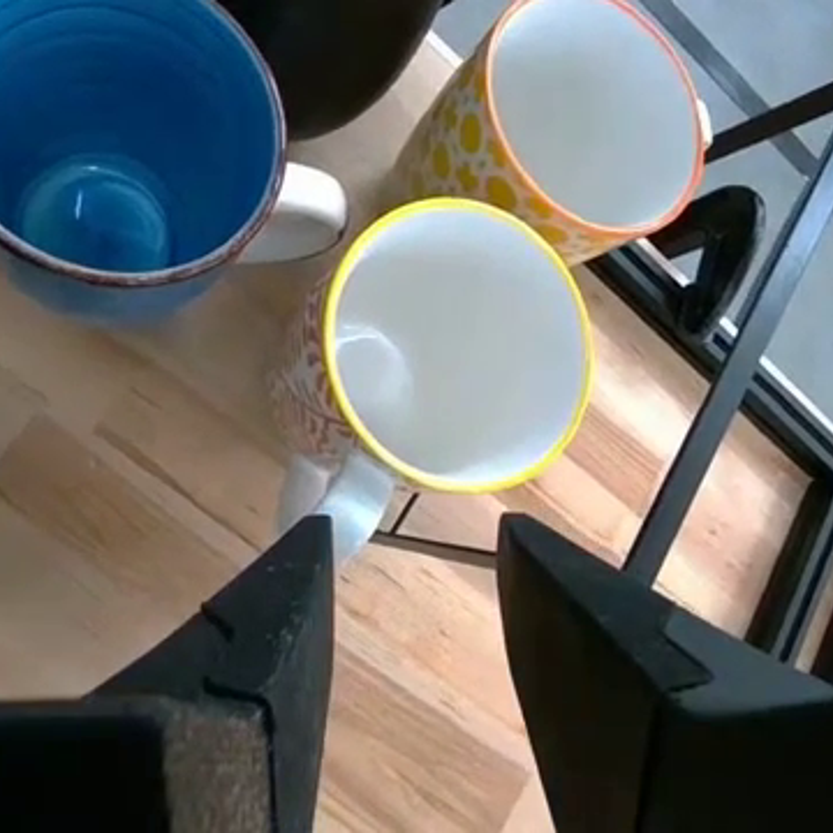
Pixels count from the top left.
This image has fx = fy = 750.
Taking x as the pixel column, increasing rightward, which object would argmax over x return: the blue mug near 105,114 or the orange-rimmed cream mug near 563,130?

the orange-rimmed cream mug

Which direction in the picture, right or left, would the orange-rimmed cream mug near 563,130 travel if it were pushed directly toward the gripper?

left

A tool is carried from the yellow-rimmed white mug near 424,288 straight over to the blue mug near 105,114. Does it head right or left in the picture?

left

